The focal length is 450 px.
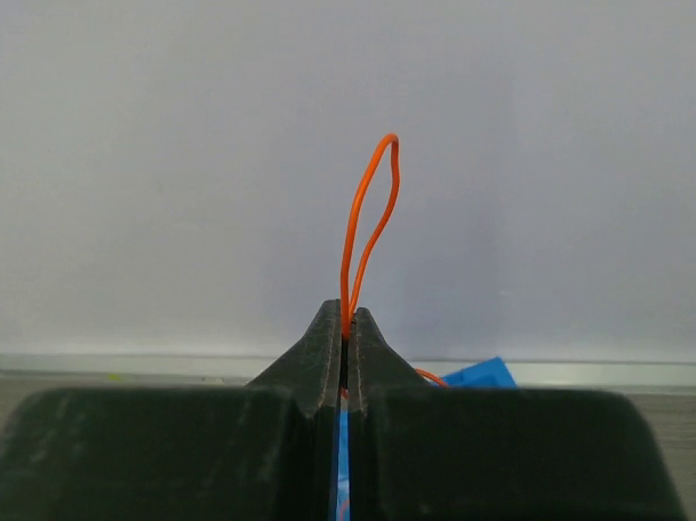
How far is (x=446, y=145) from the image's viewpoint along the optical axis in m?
0.259

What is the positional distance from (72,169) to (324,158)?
17.5 cm

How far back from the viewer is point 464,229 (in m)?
0.309

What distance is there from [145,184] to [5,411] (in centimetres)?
37.4

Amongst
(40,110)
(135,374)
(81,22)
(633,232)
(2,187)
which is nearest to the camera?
(81,22)

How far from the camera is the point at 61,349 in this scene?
0.527m

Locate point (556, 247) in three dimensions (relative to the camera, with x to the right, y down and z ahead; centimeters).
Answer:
(14.7, -0.9, 31.4)

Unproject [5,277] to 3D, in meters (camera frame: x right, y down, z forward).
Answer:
(-0.321, 0.015, 0.419)

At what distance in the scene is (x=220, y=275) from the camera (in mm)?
382

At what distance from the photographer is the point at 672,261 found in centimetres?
31.3

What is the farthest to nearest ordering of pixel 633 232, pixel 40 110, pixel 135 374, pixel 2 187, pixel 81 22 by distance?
pixel 135 374 > pixel 2 187 > pixel 633 232 > pixel 40 110 > pixel 81 22

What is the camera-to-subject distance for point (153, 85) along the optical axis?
249 mm

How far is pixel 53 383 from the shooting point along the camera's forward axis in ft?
1.669

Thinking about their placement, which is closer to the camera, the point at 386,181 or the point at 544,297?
the point at 386,181

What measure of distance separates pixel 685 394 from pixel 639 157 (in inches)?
10.31

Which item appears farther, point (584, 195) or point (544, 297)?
point (544, 297)

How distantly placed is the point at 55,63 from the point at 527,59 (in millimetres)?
250

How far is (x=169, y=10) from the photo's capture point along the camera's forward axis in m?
0.217

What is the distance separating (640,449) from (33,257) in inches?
18.25

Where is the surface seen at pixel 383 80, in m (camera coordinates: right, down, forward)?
(0.019, -0.094, 0.233)

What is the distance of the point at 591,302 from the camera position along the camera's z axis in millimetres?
358

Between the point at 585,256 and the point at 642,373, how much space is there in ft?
0.571

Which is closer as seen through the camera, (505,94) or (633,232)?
(505,94)
